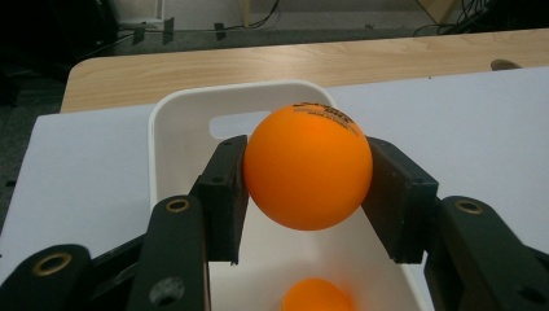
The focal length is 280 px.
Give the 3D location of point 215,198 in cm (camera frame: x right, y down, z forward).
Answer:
(-1.6, 1.1, 7.5)

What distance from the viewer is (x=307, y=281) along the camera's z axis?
0.170m

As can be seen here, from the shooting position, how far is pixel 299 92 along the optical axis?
0.168 m

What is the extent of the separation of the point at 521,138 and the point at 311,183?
1.056 ft

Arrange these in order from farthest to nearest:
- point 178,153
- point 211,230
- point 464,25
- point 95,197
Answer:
point 464,25
point 95,197
point 178,153
point 211,230

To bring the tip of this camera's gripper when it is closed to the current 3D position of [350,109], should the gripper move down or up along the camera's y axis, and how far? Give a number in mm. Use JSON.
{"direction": "up", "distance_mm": 50}

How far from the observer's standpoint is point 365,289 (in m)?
0.142

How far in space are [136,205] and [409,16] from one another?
79.17 inches

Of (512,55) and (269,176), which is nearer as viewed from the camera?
(269,176)

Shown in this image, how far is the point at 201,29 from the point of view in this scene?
5.116 feet

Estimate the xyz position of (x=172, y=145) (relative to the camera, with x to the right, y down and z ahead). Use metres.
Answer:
(-0.060, -0.006, 0.166)

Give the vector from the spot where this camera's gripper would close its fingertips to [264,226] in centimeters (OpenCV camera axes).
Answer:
(-1.7, 5.2, 10.4)

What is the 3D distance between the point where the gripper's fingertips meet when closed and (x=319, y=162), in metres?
0.031

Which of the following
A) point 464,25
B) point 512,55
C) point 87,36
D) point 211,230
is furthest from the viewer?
point 464,25

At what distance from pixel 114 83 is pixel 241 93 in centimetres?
22.9

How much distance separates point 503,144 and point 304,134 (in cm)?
29.8

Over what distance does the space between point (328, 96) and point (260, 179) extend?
91 mm

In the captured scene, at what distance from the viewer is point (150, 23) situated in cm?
156.2

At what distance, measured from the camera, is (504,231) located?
0.200 feet

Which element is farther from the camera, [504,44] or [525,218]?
[504,44]

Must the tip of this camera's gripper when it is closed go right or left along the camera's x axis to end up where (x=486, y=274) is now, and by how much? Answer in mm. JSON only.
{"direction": "right", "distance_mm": 28}

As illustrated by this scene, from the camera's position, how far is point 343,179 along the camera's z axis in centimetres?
8.2

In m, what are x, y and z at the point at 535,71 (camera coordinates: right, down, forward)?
(0.329, -0.106, 0.352)

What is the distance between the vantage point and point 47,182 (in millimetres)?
225

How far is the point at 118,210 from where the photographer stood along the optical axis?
21.7 centimetres

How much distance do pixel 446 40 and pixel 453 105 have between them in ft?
0.542

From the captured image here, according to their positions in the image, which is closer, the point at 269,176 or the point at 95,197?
the point at 269,176
